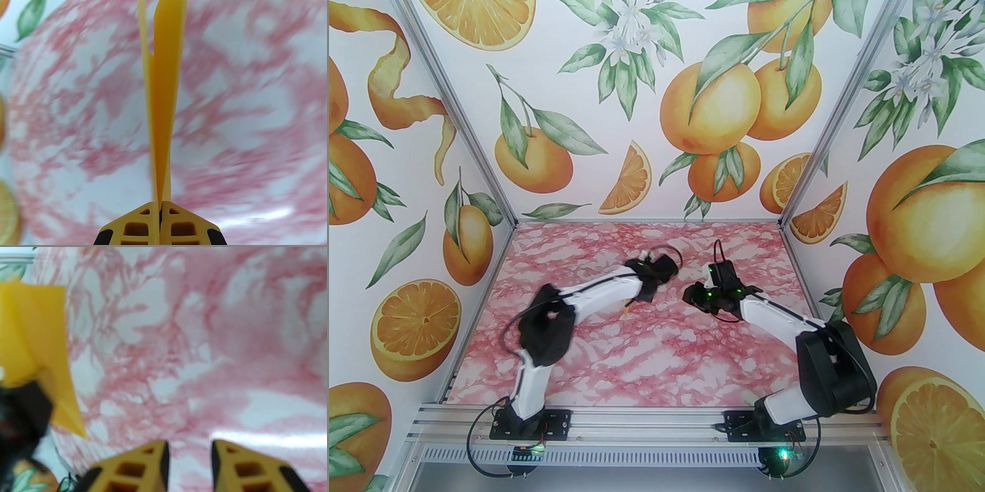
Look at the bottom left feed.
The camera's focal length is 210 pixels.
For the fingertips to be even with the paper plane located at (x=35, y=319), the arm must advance 10 cm.
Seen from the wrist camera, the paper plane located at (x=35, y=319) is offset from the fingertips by 16 cm to the left.
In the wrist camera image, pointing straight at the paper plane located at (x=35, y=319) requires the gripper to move up.
